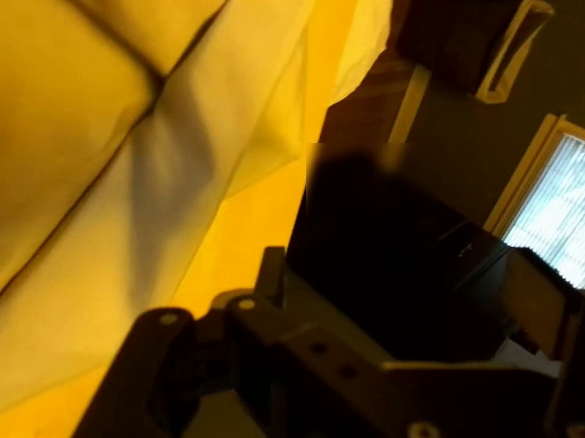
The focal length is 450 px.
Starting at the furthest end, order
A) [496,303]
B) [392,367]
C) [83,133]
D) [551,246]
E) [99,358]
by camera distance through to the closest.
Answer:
1. [551,246]
2. [496,303]
3. [99,358]
4. [83,133]
5. [392,367]

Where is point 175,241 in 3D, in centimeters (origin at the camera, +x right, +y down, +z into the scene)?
(-6.0, 1.1, 23.2)

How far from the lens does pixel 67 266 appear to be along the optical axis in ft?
0.692

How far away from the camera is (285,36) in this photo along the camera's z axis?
8.02 inches

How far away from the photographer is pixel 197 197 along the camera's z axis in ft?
0.725

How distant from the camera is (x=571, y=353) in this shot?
89mm

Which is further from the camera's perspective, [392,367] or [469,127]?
[469,127]

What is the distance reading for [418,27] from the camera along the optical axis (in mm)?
2264

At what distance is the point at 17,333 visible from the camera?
215mm

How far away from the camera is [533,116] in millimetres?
2258

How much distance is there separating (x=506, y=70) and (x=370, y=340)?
155.9 centimetres

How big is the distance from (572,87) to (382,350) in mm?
1619

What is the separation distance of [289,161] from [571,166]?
245.6 centimetres

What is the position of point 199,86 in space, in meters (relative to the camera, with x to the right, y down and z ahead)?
(-0.041, -0.058, 0.198)

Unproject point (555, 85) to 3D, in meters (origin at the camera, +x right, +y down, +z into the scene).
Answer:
(1.276, -0.650, 2.122)

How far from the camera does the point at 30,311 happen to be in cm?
21.2

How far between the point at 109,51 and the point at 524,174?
8.586ft

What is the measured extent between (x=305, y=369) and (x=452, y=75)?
240.2cm

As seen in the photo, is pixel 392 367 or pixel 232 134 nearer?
pixel 392 367

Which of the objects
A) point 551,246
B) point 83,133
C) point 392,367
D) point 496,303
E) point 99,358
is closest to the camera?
point 392,367

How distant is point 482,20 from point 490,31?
6.1 centimetres

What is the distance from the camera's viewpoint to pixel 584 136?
2129 millimetres

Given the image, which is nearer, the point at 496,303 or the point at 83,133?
the point at 83,133
